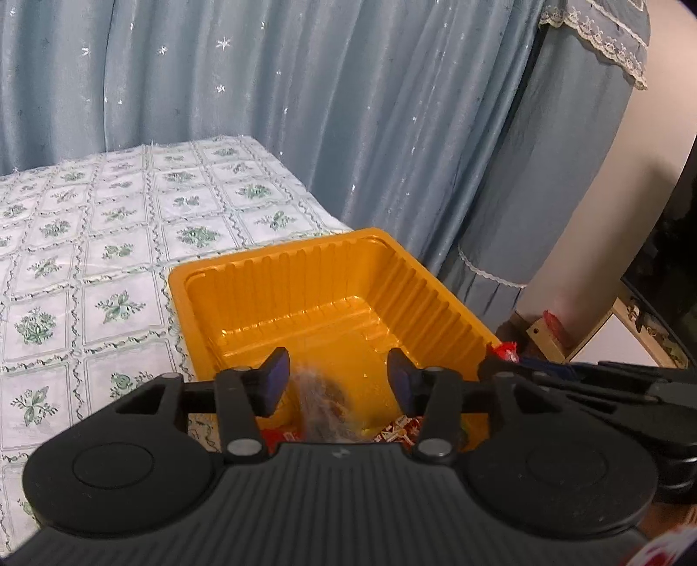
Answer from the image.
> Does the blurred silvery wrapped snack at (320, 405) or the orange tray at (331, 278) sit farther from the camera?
Farther: the orange tray
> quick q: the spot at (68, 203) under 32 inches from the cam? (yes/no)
yes
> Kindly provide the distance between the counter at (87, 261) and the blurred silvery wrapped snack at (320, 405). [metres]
0.294 metres
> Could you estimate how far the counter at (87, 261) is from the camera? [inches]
About 11.2 inches from the camera.
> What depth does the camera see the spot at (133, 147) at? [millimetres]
Looks like 531 millimetres.
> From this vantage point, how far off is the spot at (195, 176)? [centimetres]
It's 47.1 centimetres away.
